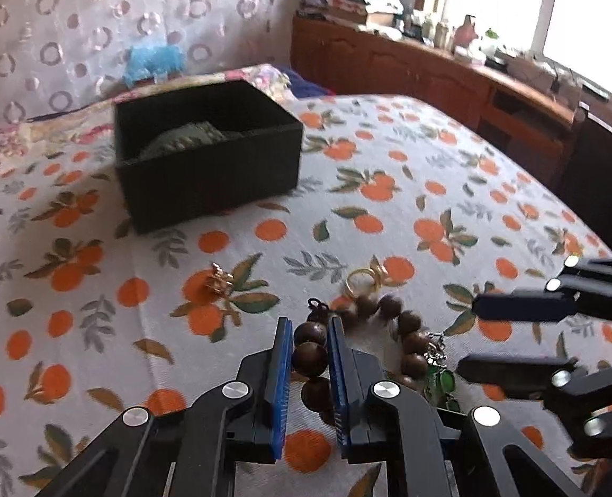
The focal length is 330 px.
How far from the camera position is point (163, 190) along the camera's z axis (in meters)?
0.189

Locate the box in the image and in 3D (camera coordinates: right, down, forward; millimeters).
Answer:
(210, 156), at (-60, -57, 192)

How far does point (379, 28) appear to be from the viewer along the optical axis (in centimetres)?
145.1

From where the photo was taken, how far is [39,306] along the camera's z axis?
153 millimetres

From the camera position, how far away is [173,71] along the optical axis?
1633mm

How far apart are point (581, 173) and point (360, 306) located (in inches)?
31.62

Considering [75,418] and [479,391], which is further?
[479,391]

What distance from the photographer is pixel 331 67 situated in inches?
70.79

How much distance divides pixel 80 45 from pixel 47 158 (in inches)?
70.39

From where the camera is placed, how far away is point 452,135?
0.377 m

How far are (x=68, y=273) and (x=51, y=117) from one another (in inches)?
53.91

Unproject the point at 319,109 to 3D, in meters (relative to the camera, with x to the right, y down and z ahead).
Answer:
(0.016, -0.173, 0.379)

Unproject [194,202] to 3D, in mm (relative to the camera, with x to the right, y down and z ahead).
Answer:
(-75, -31, 209)

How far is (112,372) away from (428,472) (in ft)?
0.496

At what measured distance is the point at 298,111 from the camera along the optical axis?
1.202 feet

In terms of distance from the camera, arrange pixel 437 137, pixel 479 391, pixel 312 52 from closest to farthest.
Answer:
1. pixel 479 391
2. pixel 437 137
3. pixel 312 52

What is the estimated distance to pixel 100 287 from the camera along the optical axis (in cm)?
17.1

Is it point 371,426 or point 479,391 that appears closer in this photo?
point 371,426
